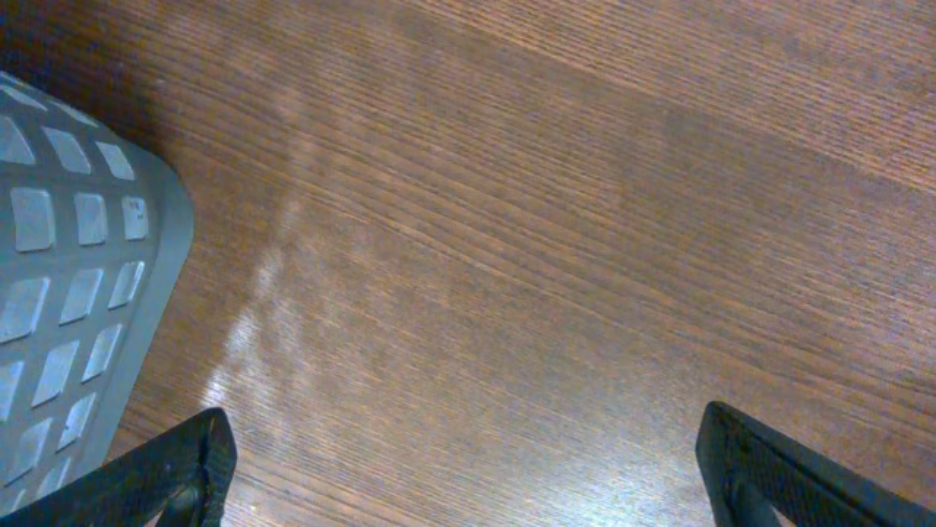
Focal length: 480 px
<question>Sideways distance, fingertips to the grey basket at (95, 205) in inches?</question>
<answer>5.5 in left.</answer>
<question>Tell me whether the jaws would still fall short of the grey basket once pushed 1.6 in along their axis.</question>
<answer>Yes.</answer>
<question>In the gripper's frame of reference, is the grey basket up or down from the jaws' axis, and how much in inches?</question>
<answer>0.6 in up.</answer>
